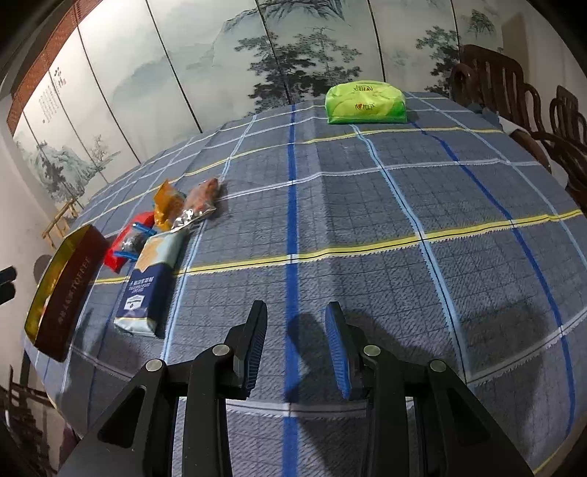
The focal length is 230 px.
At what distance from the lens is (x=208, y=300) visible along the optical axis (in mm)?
169

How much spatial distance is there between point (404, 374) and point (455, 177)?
220 millimetres

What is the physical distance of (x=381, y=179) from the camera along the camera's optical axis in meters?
0.214

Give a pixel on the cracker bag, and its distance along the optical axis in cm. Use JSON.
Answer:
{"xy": [150, 279], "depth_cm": 18.0}

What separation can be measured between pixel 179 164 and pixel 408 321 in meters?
0.495

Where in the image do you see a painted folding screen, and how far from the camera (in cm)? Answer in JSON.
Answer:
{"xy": [220, 73], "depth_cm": 78.0}

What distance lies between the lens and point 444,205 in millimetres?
171

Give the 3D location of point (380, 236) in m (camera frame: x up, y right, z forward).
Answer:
(0.010, 0.067, 0.167)

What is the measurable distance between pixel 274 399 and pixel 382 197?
0.187 metres

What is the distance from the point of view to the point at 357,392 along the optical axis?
2.58 inches

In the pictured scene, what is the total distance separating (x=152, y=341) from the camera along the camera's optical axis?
15.4 centimetres

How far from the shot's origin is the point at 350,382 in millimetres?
67

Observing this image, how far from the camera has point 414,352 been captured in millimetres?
108

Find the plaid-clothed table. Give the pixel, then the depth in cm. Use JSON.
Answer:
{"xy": [367, 228], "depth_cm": 17.5}

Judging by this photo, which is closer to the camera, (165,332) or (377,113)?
(165,332)

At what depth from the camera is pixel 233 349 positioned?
7.6 cm

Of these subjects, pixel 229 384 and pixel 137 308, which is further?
pixel 137 308

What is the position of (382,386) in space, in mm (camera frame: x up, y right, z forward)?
(-45, 29, 60)

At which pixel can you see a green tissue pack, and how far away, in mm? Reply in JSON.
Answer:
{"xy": [367, 103], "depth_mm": 292}

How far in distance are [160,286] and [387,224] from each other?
207 millimetres

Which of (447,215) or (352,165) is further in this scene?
(352,165)
